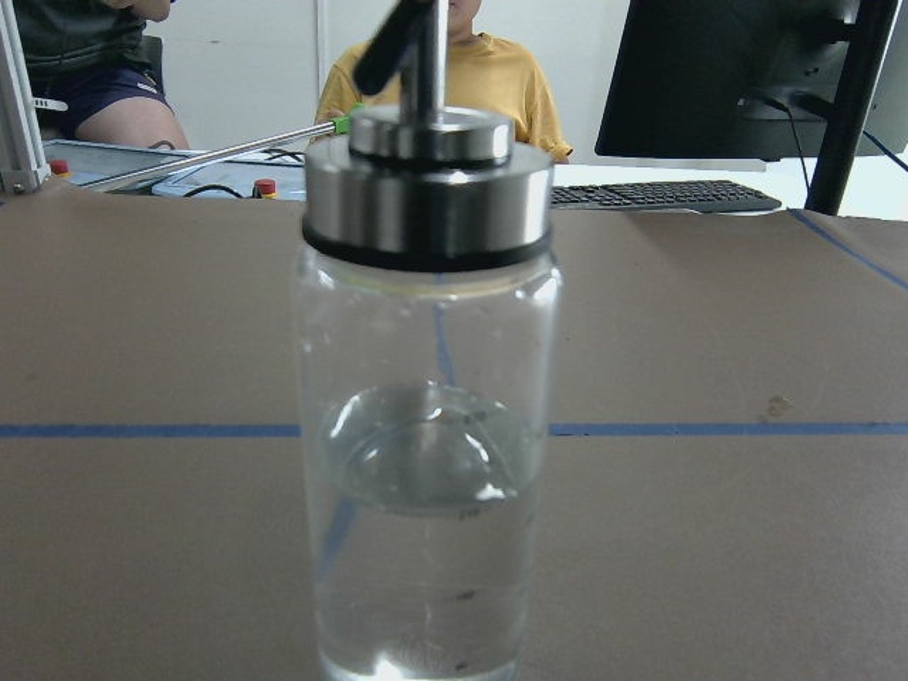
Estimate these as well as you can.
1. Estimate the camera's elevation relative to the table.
The camera is at 194 mm.
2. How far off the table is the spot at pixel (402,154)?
Its height is 167 mm.
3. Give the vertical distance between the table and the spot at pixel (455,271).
Its height is 147 mm.
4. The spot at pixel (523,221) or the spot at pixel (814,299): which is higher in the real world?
The spot at pixel (523,221) is higher.
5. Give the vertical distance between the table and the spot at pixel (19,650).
Its height is 0 mm.
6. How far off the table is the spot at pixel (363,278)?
Its height is 145 mm.
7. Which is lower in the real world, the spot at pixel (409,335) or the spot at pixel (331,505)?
It's the spot at pixel (331,505).
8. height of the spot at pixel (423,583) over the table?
It's 72 mm up.
